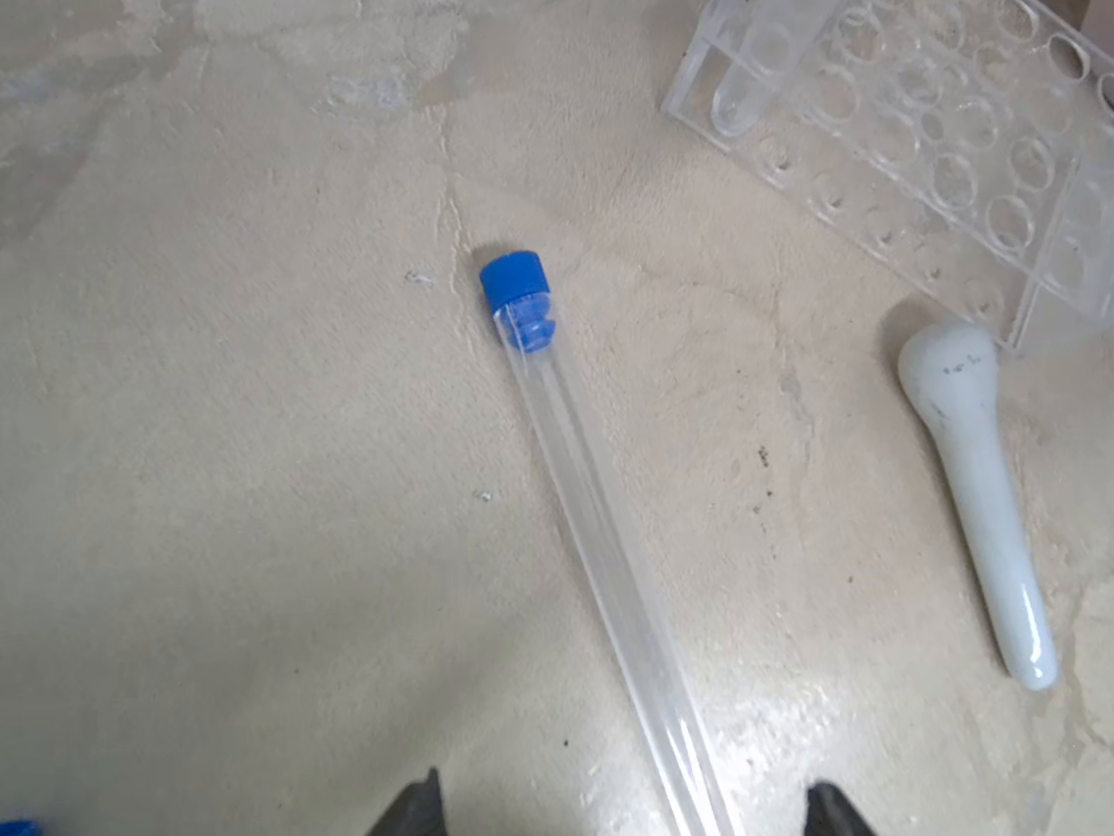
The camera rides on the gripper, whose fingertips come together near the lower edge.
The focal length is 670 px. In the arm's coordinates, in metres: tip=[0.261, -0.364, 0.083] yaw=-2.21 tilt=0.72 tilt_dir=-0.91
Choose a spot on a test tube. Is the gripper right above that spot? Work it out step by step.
Test tube: at (511, 277)
Going straight down, the gripper lands at: (548, 736)
Offset right in the image ≈ -0.014 m
Offset up in the image ≈ 0.101 m
Image right, in the arm's axes = (cos(yaw), sin(yaw)) = (cos(-2.21), sin(-2.21)) = (-0.597, -0.803)
Image up, in the arm's axes = (-sin(yaw), cos(yaw)) = (0.803, -0.597)
Move = offset right · image right + offset up · image up = -0.014 · (-0.597, -0.803) + 0.101 · (0.803, -0.597) = (0.089, -0.049) m
Goal = tip + move = (0.261, -0.364) + (0.089, -0.049) = (0.350, -0.413) m
Distance to move = √(0.089² + (-0.049)²) = 0.102 m
Lined up (within 0.02 m)? 0.102 ≥ 0.02, so no
